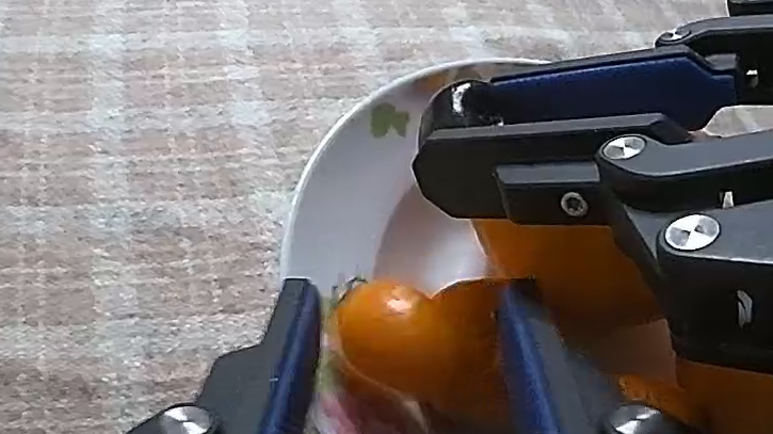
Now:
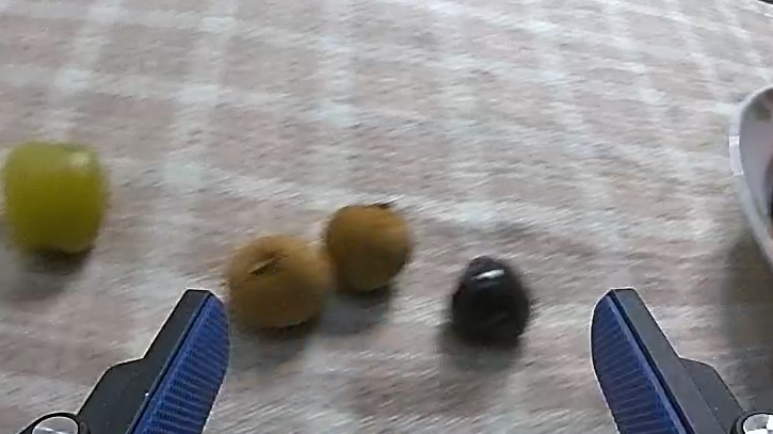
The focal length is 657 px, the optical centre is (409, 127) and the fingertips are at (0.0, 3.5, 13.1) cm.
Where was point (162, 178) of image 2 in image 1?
out of view
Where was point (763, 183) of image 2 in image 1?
[384, 238]
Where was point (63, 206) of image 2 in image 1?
out of view
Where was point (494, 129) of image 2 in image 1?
out of view
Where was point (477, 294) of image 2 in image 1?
out of view
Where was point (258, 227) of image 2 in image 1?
out of view
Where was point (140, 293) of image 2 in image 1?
out of view
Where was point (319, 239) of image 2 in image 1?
out of view
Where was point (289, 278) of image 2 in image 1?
out of view
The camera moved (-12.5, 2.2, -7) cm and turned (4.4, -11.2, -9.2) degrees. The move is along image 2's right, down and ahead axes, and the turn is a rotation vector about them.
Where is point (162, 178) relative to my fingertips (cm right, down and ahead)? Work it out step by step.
Match in image 1: out of view, so can't triangulate
Estimated depth ≈ 19.7 cm
Right of the camera ≈ -7.8 cm
Down from the camera ≈ 1.6 cm
Offset = (right, down, depth) - fingertips = (-7.8, 1.6, 19.7) - (0.0, 3.5, 13.1) = (-7.8, -1.9, 6.6) cm
If I closed now, would that point be between the fingertips? no
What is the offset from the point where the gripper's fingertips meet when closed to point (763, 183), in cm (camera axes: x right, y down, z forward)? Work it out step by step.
Match in image 1: (384, 238)
Lens distortion: too large to triangulate
Estimated depth ≈ 24.1 cm
Right of the camera ≈ 14.6 cm
Down from the camera ≈ 2.3 cm
Offset = (right, down, depth) - fingertips = (14.6, 2.3, 24.1) - (0.0, 3.5, 13.1) = (14.6, -1.2, 11.0) cm
If I closed now, would that point be between the fingertips? no
